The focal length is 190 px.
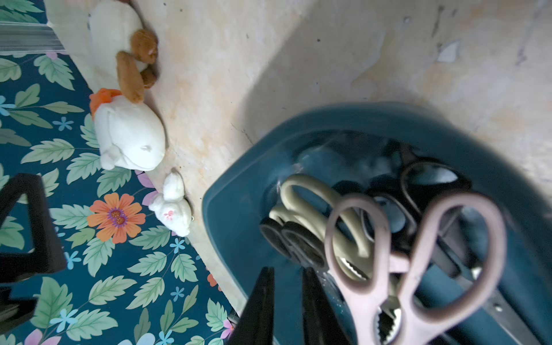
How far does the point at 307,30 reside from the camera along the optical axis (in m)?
0.105

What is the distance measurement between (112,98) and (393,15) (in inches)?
10.73

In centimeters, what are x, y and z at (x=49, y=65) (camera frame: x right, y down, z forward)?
(-47.8, -20.2, 40.1)

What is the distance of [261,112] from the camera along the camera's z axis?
0.146 m

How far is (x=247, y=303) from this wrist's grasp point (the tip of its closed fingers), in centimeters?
3.0

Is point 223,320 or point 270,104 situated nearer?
point 223,320

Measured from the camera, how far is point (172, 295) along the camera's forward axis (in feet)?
1.472

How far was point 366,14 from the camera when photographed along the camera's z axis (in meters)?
0.088

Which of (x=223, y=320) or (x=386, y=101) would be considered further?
(x=386, y=101)

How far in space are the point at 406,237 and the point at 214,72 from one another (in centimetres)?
16.7

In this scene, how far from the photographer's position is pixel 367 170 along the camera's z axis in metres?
0.105

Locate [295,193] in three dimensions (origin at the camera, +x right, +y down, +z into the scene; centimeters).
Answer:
(1.0, 1.4, 12.6)

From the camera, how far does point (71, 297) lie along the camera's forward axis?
36.0 cm

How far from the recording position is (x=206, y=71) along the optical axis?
0.162m

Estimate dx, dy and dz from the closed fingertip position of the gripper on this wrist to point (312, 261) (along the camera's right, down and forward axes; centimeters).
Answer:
(2.1, 0.7, 3.4)

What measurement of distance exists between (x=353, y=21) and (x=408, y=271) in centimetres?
10.9

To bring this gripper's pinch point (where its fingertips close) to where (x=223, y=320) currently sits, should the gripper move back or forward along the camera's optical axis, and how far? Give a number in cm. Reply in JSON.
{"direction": "back", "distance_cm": 3.1}

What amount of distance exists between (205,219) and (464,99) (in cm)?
14.4

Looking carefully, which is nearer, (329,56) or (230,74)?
(329,56)

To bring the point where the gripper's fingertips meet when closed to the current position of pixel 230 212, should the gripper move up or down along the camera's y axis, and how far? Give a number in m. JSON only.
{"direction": "up", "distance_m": 0.023}

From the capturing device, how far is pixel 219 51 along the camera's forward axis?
14.6cm

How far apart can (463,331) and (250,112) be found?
7.46 inches

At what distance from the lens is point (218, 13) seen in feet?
0.436

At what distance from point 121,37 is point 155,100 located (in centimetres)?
6.9

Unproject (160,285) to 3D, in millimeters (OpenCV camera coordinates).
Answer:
(-272, 245, 439)

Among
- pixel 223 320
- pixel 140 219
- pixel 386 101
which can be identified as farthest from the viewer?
pixel 140 219

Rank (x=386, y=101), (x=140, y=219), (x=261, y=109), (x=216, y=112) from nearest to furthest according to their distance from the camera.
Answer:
(x=386, y=101), (x=261, y=109), (x=216, y=112), (x=140, y=219)
